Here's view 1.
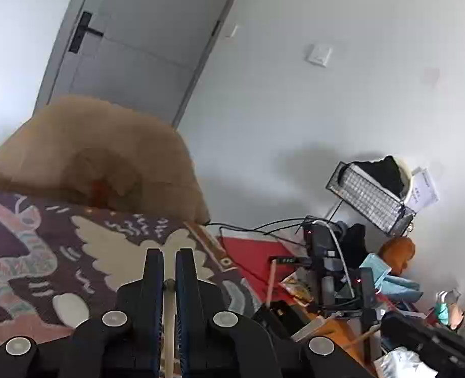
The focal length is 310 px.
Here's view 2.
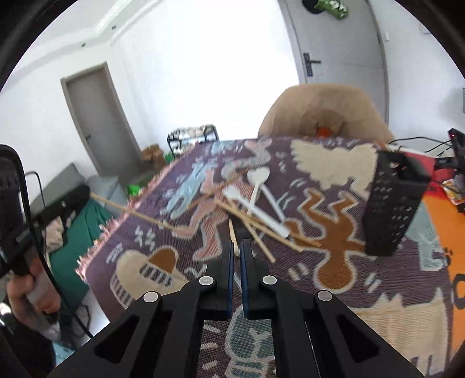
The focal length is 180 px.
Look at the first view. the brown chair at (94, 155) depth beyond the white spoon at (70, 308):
379 mm
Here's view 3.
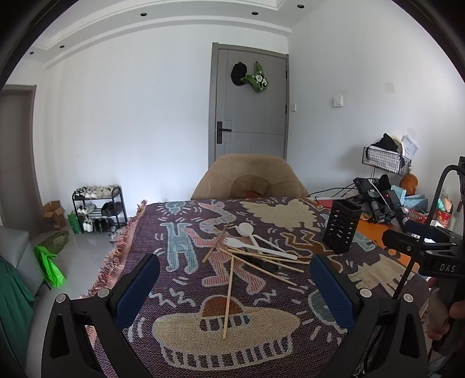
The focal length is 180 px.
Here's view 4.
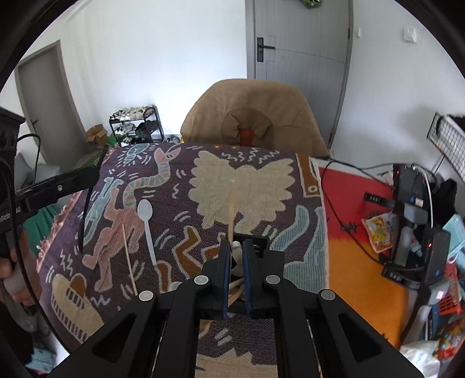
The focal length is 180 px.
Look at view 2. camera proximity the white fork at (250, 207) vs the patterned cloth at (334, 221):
the patterned cloth
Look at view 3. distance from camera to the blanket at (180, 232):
477 mm
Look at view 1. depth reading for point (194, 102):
1846 mm
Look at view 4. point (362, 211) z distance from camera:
347 mm
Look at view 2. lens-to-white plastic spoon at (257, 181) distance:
363 mm
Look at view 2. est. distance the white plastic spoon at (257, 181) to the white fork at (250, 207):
75 mm
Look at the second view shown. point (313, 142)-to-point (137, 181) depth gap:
2047 mm
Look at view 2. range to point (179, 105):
1956 mm
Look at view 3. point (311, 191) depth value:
1533 mm
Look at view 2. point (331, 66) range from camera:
1069 mm
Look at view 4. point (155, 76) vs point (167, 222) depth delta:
1047 mm
